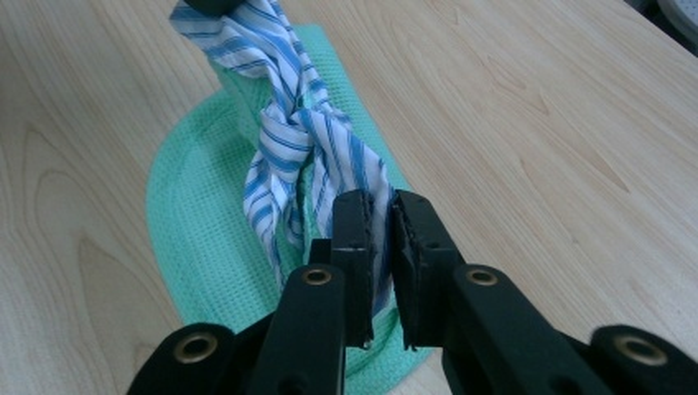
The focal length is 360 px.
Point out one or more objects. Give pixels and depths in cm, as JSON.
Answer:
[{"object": "cloth", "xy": [293, 127], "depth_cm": 9.7}]

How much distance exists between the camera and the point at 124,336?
0.149m

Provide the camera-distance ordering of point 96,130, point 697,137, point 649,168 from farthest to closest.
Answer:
point 697,137
point 649,168
point 96,130

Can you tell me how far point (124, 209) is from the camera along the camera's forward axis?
172 mm

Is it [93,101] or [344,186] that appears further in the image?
[93,101]

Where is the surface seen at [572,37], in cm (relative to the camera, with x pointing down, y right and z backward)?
(-13.3, 18.6, -29.5)

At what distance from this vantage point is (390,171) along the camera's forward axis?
0.205 metres

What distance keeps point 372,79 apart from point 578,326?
0.186 meters

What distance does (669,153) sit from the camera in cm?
25.1

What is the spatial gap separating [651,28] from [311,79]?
14.70 inches

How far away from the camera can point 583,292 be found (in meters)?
0.193

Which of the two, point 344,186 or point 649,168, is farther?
point 649,168

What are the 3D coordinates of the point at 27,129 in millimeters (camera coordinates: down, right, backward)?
(-35, -165, -183)

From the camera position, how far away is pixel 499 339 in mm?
53

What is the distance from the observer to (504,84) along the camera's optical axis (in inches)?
10.09

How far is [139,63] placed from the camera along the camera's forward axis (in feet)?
0.698

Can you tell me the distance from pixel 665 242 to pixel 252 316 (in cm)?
24.4

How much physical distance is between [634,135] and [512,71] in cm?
9.7
